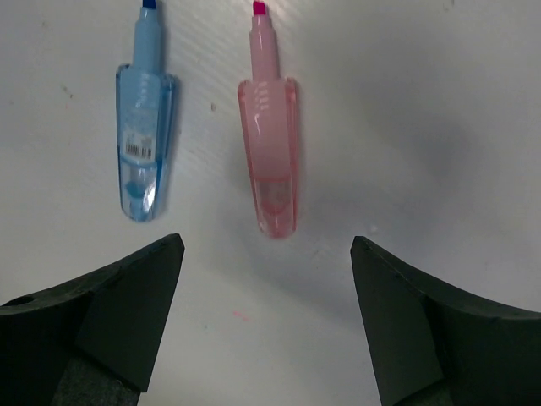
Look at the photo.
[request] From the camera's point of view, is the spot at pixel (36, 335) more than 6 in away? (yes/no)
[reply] no
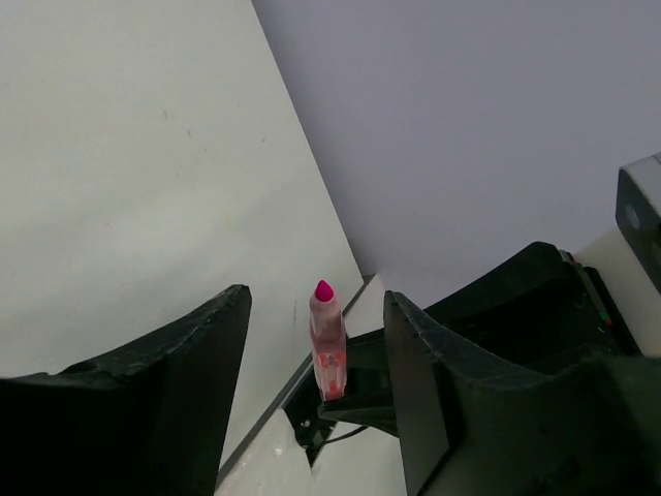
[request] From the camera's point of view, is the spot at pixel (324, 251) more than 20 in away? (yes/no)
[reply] yes
